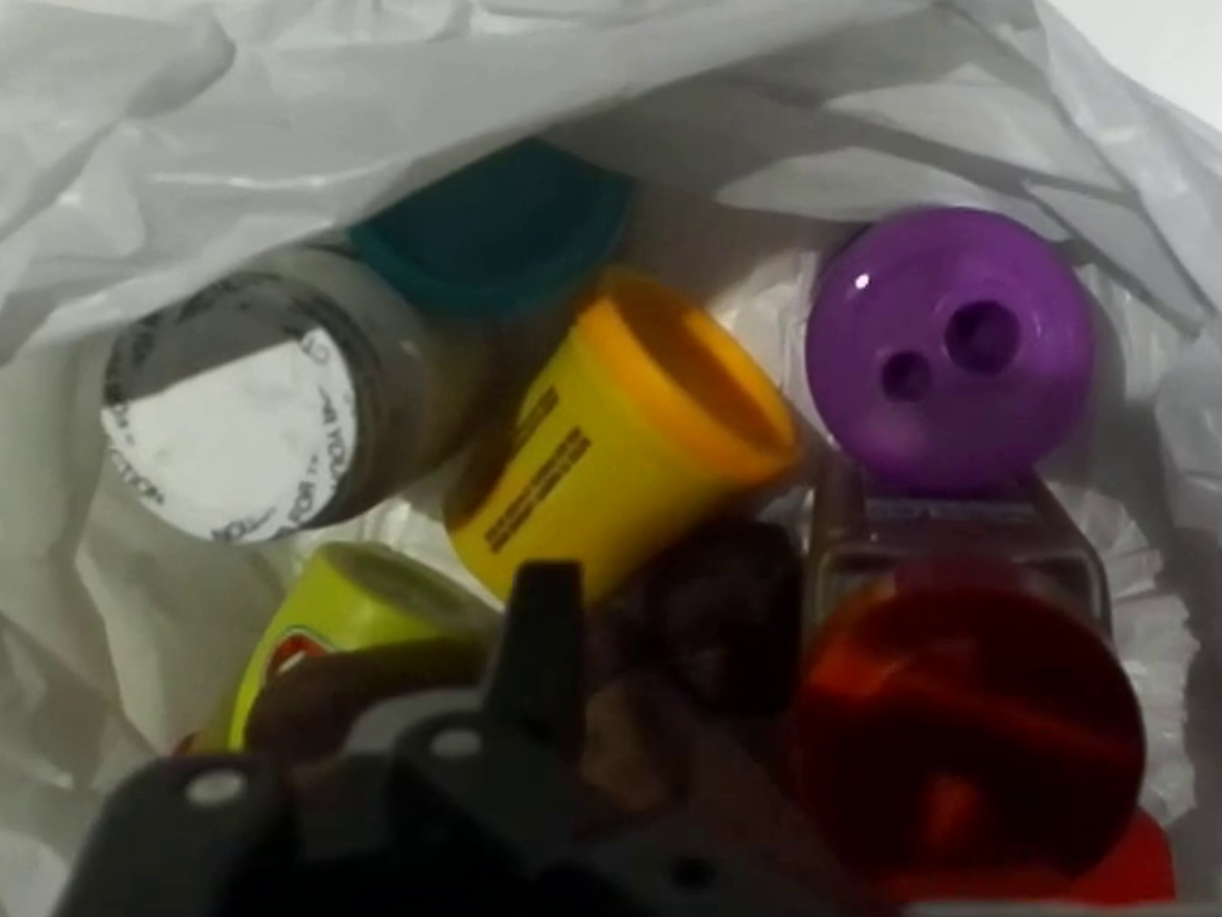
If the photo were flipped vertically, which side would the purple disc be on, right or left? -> right
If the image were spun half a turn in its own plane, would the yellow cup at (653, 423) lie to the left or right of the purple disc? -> right
